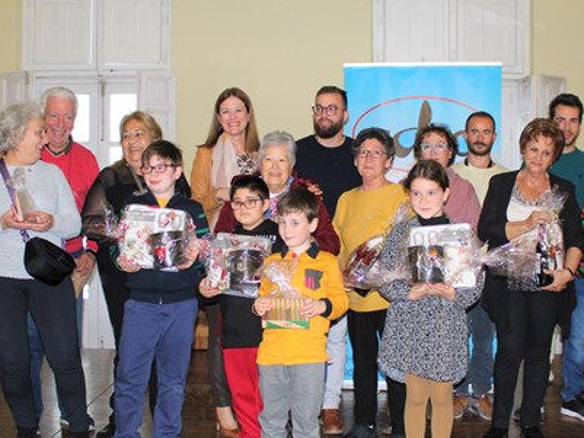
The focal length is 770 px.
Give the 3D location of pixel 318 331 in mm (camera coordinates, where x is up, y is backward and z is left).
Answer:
(-451, -3084, -106)

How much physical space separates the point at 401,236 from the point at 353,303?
620 millimetres

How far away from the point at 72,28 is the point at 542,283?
5058mm

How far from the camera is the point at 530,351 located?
3705 millimetres

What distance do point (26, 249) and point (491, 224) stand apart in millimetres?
2127

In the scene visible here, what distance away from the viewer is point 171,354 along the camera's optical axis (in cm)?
334

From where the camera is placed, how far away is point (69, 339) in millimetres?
3402

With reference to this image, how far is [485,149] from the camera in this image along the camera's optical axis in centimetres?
422

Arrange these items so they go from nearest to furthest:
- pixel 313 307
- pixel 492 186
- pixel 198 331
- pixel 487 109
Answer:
pixel 313 307 < pixel 492 186 < pixel 487 109 < pixel 198 331

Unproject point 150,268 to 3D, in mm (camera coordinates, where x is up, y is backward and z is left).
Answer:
(-205, -3190, 584)

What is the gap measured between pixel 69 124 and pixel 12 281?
937mm

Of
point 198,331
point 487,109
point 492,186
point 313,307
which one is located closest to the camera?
point 313,307

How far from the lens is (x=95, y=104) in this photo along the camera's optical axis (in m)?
7.05

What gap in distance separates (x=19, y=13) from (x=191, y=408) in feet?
13.9

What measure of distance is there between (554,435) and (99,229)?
2.50 metres

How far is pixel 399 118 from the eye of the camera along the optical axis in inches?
212

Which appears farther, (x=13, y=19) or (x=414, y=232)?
(x=13, y=19)

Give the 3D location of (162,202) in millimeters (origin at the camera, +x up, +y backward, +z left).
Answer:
(69, -3318, 557)

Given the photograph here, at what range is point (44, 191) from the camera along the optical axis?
3367mm

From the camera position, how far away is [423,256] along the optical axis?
2.99m

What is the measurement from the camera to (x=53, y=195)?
133 inches

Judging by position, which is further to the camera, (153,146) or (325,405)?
(325,405)

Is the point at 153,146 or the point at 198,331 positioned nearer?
the point at 153,146
